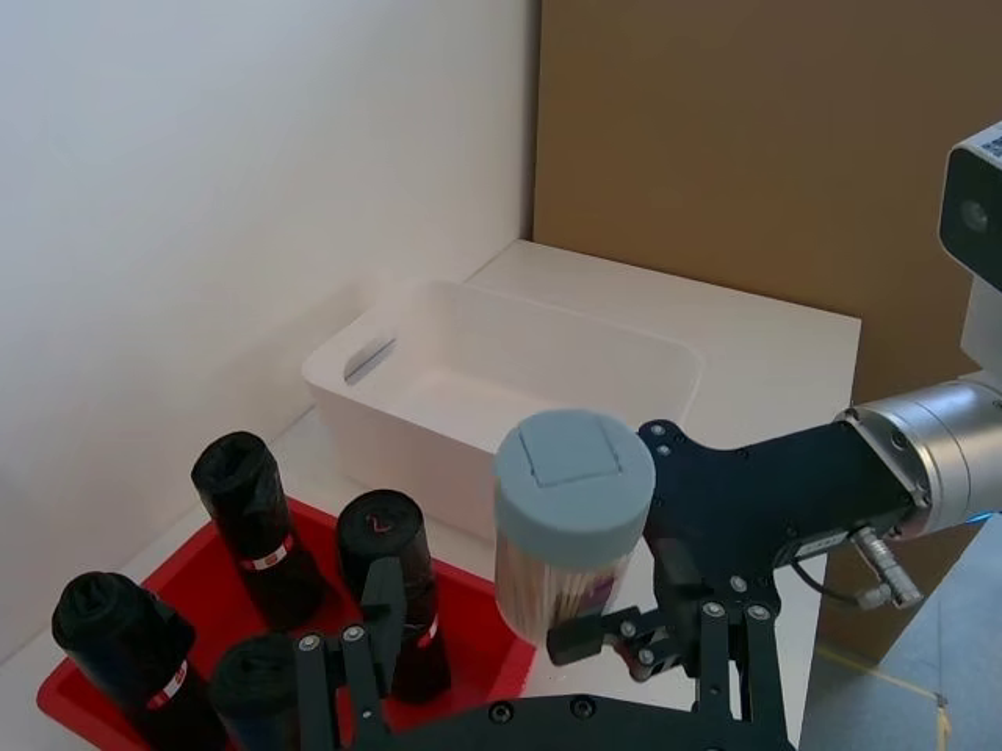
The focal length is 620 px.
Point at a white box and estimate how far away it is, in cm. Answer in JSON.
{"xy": [423, 387], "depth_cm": 66.7}
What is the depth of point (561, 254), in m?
0.94
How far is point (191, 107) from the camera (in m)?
0.44
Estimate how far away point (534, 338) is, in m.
0.60
